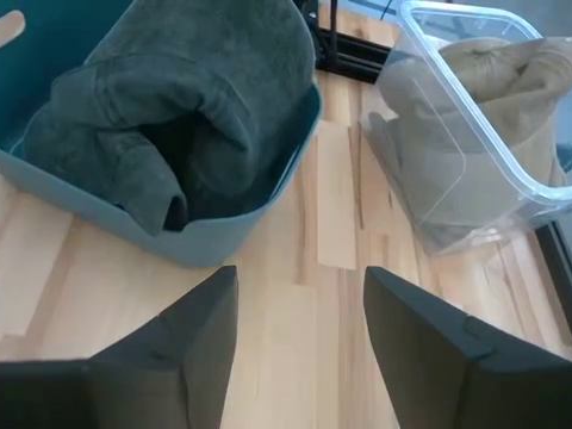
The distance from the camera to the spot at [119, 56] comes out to 24.6 cm.
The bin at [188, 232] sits 27.7 cm from the camera.
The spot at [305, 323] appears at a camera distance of 35.0 cm.
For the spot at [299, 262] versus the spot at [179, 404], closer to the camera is the spot at [179, 404].
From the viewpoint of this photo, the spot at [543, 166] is 39.9 cm away.
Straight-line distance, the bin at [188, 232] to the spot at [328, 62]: 38.4 cm.
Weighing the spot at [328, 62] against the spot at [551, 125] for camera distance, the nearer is the spot at [551, 125].
